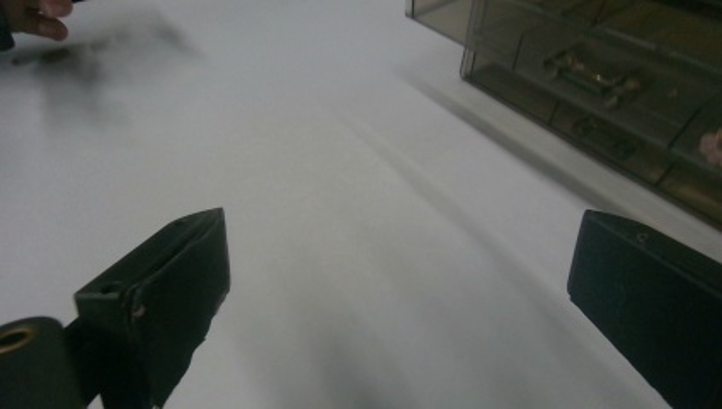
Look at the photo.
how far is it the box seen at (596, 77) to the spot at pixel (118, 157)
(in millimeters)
about 281 mm
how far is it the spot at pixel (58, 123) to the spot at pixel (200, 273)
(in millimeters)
about 294 mm
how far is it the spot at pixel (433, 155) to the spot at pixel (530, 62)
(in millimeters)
about 87 mm
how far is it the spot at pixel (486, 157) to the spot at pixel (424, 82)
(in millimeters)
about 93 mm
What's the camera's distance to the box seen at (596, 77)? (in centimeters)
about 14.2 cm
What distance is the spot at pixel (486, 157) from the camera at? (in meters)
about 0.236 m
